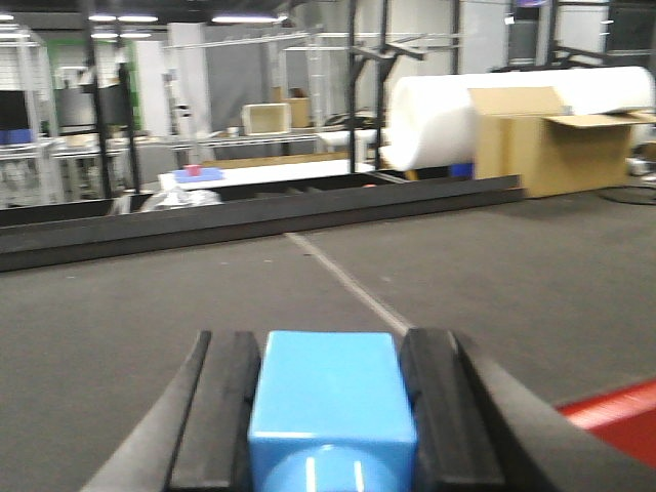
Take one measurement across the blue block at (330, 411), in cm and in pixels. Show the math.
Actual span ≈ 2.8 cm
Opposite edges: (252, 411), (411, 411)
Span in the image = 411 - 252 = 159 px
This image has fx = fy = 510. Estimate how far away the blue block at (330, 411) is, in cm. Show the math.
Distance from the camera = focal length * actual span / span in the image = 510 * 2.8 / 159 = 9.0 cm
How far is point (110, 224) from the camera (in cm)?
110.3
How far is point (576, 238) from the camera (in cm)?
111.5
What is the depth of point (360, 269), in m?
1.00
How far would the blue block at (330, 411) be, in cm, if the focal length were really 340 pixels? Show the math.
Distance from the camera = focal length * actual span / span in the image = 340 * 2.8 / 159 = 6.0 cm
